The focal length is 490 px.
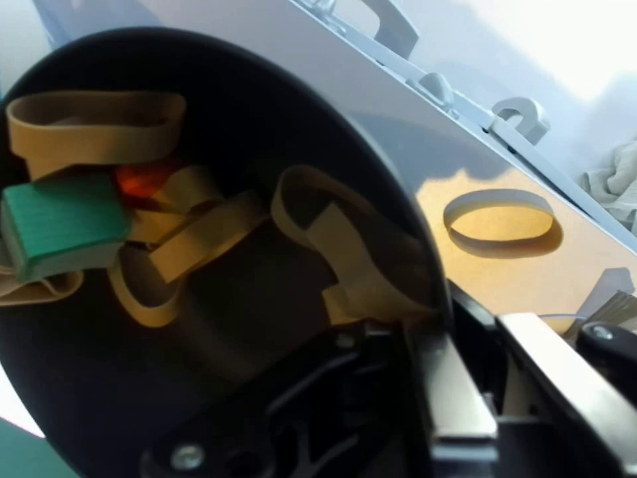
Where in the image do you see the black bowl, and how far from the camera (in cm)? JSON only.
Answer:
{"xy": [233, 312], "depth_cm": 21.3}

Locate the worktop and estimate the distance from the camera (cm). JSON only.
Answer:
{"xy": [513, 285], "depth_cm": 24.1}

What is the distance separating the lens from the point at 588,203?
31.4cm

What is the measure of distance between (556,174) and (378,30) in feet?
0.483

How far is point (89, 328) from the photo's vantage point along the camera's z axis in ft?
0.675

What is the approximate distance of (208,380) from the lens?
0.699 ft

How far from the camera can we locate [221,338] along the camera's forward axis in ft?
0.707

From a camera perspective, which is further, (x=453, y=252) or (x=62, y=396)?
(x=453, y=252)

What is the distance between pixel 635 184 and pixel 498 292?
491 millimetres

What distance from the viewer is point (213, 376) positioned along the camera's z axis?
21.4cm

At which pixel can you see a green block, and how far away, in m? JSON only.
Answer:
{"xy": [64, 225], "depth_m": 0.165}

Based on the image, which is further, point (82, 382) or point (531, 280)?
point (531, 280)

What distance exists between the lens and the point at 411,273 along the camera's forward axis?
0.139 meters

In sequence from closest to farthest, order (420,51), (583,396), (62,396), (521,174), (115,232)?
1. (583,396)
2. (115,232)
3. (62,396)
4. (521,174)
5. (420,51)

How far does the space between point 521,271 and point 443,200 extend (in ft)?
0.179

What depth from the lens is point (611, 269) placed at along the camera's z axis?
23.3 centimetres

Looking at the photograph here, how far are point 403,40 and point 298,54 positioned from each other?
12.5cm

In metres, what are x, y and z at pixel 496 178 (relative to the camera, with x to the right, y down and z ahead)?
(0.083, -0.028, 0.223)

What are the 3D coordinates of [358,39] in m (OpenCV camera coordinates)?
(0.024, -0.119, 0.290)

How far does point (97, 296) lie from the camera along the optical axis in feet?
0.682
